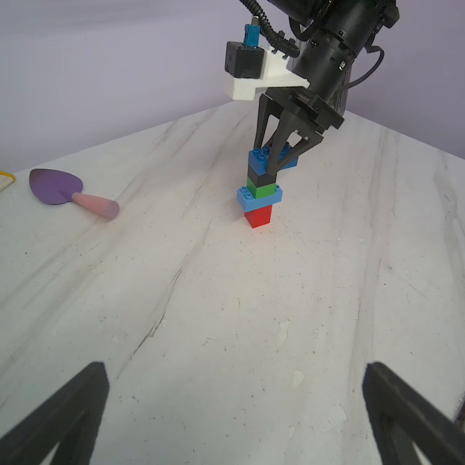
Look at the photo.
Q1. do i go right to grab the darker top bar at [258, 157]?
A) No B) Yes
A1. B

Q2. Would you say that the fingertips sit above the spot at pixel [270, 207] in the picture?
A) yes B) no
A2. B

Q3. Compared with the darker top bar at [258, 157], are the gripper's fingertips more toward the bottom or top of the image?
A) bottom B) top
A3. A

